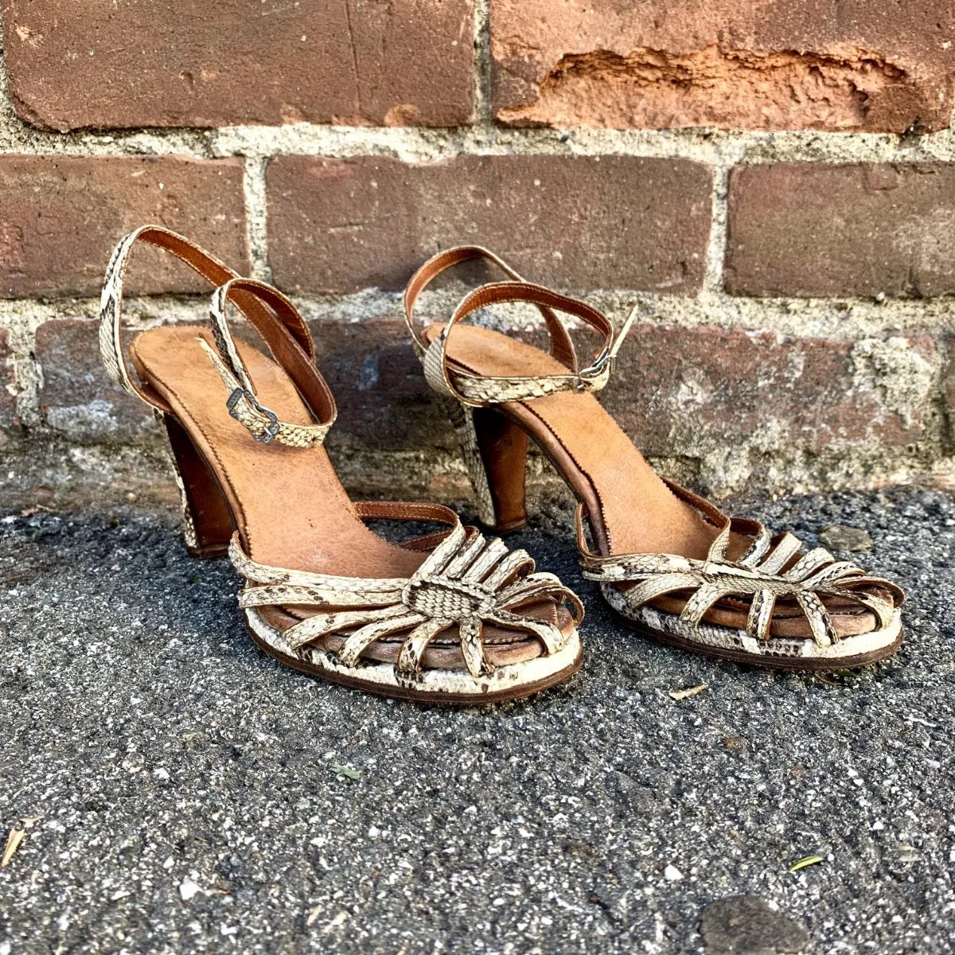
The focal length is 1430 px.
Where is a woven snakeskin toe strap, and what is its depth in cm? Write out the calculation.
Location: (419, 597)
Edges: (240, 597), (573, 594)
Apparent size = sqrt((573 - 240)^2 + (597 - 594)^2) = 333 px
Real size: about 12.1 cm
Distance from the camera = focal length * real size / apparent size = 1430 * 12.1 / 333 = 52.0 cm
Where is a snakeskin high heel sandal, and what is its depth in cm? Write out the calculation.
Location: (630, 502)
Edges: (405, 304), (844, 667)
Apparent size = sqrt((844 - 405)^2 + (667 - 304)^2) = 570 px
Real size: about 23.3 cm
Distance from the camera = focal length * real size / apparent size = 1430 * 23.3 / 570 = 58.5 cm
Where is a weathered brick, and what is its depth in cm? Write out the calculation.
Location: (492, 213)
Edges: (270, 216), (706, 220)
Apparent size = sqrt((706 - 270)^2 + (220 - 216)^2) = 436 px
Real size: about 19.2 cm
Distance from the camera = focal length * real size / apparent size = 1430 * 19.2 / 436 = 63.0 cm
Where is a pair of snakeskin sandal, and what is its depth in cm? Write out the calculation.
Location: (461, 574)
Edges: (106, 363), (891, 649)
Apparent size = sqrt((891 - 106)^2 + (649 - 363)^2) = 835 px
Real size: about 33.2 cm
Distance from the camera = focal length * real size / apparent size = 1430 * 33.2 / 835 = 56.9 cm
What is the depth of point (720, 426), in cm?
66.5
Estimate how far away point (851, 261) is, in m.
0.642
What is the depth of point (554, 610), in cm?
52.6
